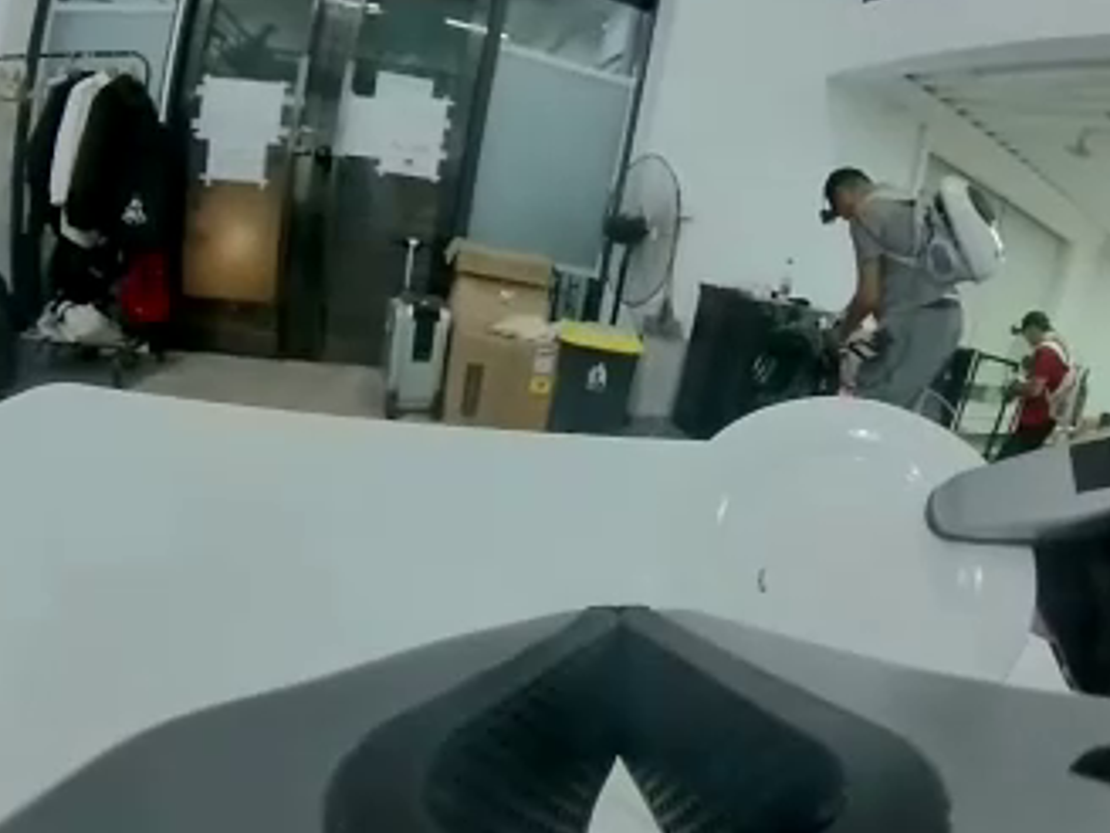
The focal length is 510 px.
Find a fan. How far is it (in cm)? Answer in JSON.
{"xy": [644, 225], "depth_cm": 256.6}
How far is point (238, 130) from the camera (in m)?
2.216
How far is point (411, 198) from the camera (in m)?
2.652
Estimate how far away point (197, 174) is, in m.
2.197
